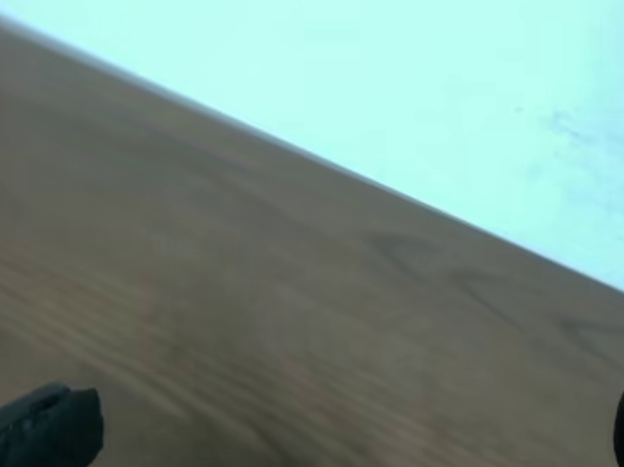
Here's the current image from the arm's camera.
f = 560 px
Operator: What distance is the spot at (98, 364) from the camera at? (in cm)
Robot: 36.4
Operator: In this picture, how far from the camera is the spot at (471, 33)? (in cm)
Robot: 50.7
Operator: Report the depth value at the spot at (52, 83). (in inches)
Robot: 23.4
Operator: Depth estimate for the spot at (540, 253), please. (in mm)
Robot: 604
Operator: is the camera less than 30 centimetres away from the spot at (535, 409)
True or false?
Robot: false
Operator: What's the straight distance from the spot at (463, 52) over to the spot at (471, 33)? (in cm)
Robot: 1.9
